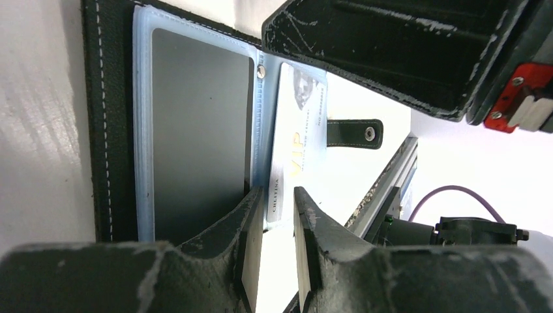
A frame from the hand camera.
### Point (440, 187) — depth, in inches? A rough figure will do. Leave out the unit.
24

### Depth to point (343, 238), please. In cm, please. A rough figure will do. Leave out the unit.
8

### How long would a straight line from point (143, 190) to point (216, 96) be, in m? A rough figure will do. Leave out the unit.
0.05

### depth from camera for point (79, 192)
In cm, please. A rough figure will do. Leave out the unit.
8

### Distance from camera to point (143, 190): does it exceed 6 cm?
Yes.

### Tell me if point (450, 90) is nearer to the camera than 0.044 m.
No.

